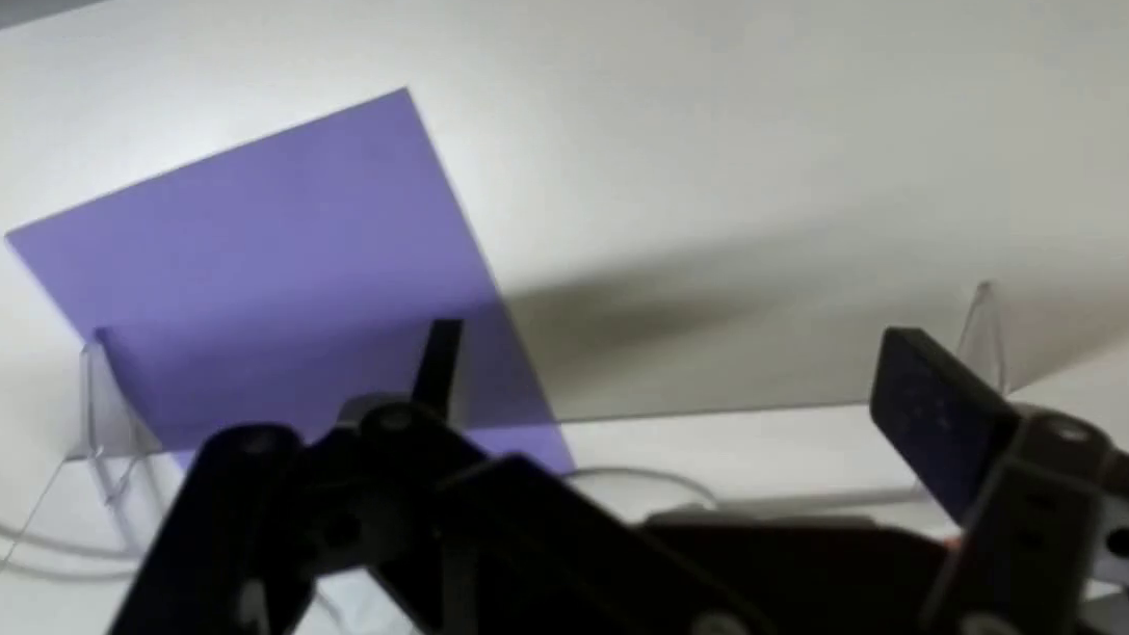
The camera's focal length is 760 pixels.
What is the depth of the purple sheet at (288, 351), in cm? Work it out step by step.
Real size ~ 25.7 cm
Endpoints: (134, 409), (491, 275)
Size in pixels = sqrt((491 - 134)**2 + (409 - 275)**2) = 381 px
Distance from the camera = focal length * real size / size in pixels = 760 * 25.7 / 381 = 51.3 cm
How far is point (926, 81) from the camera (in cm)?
48.0
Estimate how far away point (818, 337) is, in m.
0.56
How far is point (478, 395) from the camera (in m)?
0.54
